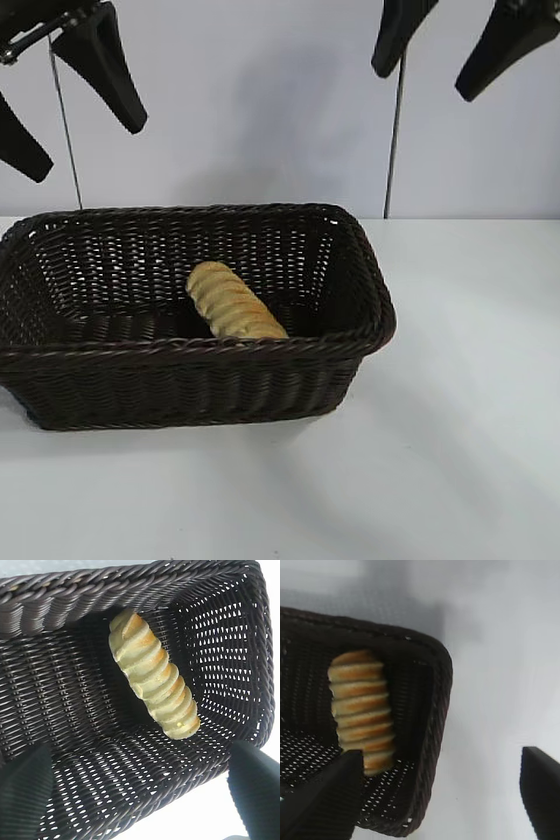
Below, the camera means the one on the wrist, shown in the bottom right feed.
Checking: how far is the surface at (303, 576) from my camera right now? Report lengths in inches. around 13 in
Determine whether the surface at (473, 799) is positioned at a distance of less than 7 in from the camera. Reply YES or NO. NO
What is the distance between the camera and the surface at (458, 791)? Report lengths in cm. around 29 cm
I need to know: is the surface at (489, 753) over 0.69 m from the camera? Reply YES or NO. NO
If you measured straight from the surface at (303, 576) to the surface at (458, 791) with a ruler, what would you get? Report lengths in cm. around 27 cm
